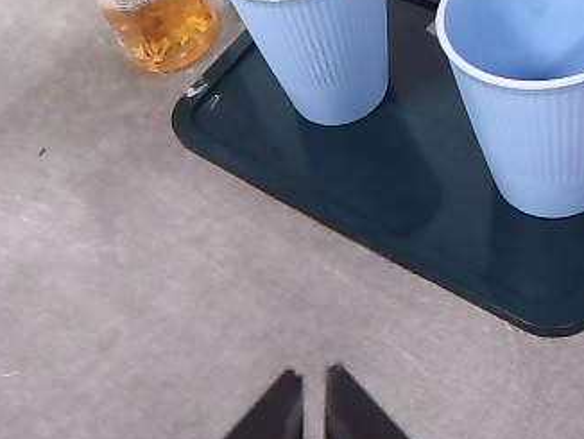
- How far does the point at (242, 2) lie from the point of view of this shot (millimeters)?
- 368 millimetres
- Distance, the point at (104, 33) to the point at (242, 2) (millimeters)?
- 205 millimetres
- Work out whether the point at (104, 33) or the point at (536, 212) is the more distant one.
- the point at (104, 33)
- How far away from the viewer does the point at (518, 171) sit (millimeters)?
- 349 millimetres
